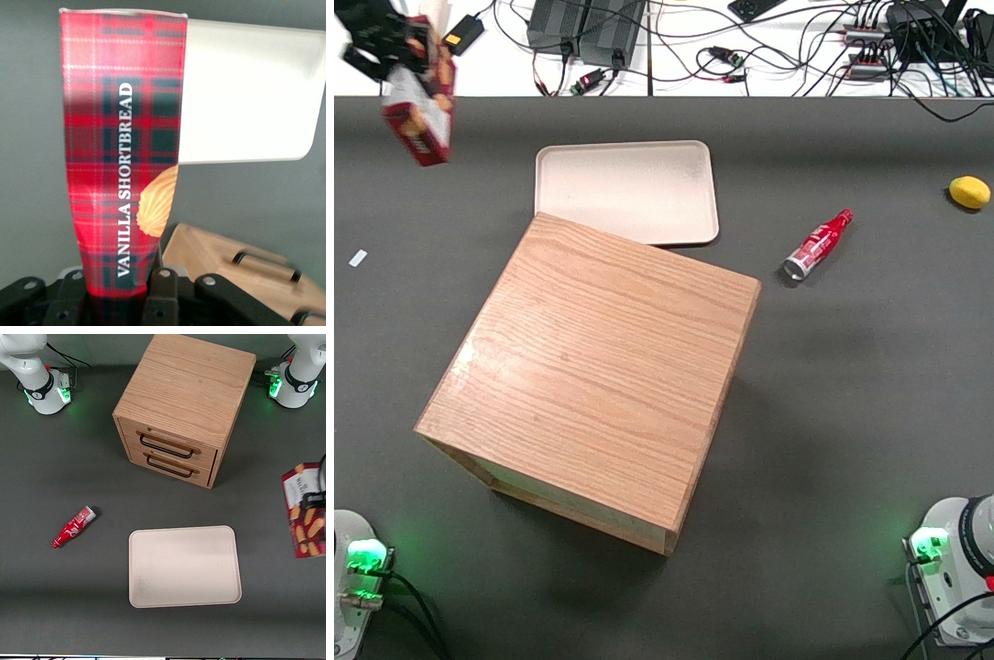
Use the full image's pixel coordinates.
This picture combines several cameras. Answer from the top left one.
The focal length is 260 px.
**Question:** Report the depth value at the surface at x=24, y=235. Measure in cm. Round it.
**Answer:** About 50 cm from the camera.

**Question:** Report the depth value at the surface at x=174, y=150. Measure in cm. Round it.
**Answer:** About 9 cm from the camera.

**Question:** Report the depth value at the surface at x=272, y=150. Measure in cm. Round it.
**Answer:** About 61 cm from the camera.

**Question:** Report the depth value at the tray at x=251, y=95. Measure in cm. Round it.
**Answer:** About 56 cm from the camera.

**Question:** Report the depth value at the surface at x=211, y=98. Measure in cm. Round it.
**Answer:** About 53 cm from the camera.

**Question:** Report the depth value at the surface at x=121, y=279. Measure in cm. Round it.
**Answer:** About 10 cm from the camera.

